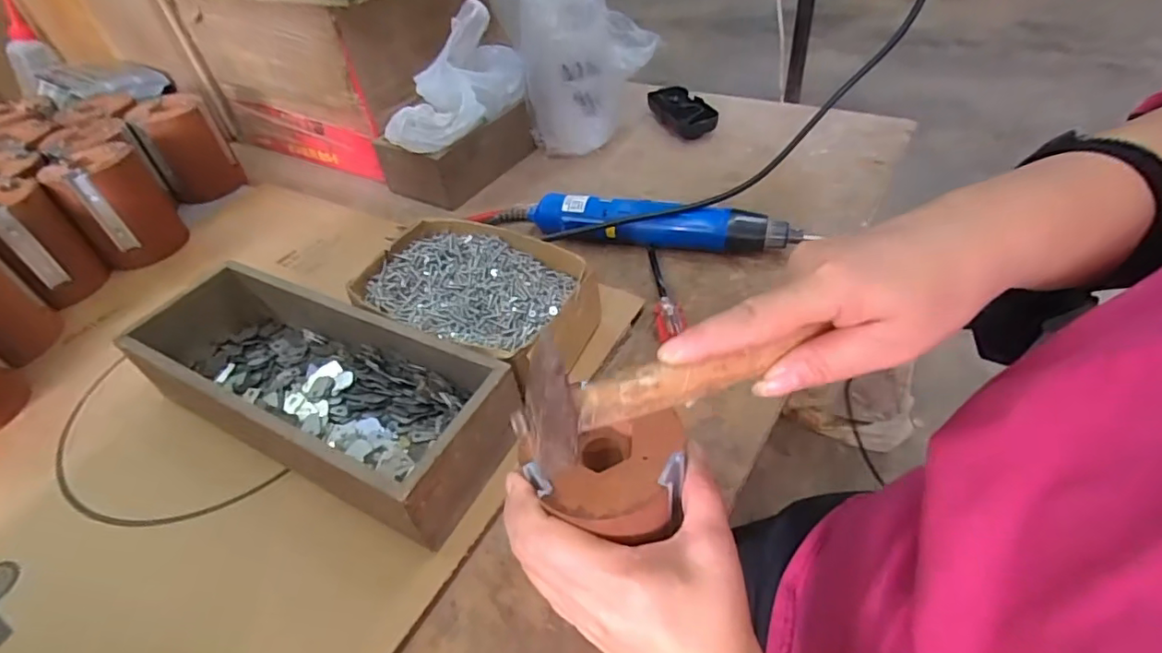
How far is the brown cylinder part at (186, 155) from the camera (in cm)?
65.2
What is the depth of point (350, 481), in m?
0.360
